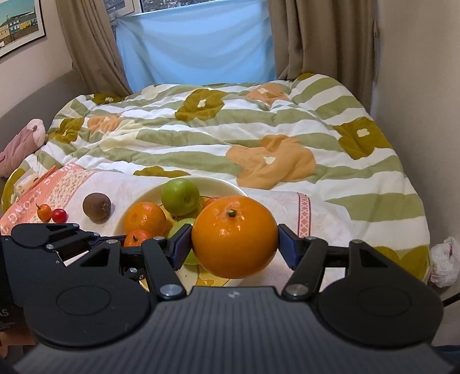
how far away is the large orange seen at <234, 236> from the camera in this shot
Roughly is fine. Answer: 4 inches
How much jaw opening does the large orange seen at <234, 236> require? Roughly is fine. Answer: 2 inches
